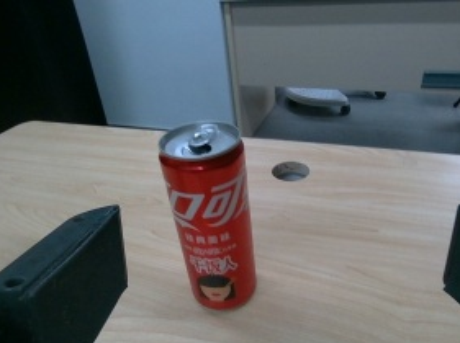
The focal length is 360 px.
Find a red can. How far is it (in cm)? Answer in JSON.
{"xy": [208, 214], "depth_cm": 23.4}
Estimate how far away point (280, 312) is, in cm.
29.1
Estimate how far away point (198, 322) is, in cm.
28.9
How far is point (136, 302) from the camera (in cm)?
31.0
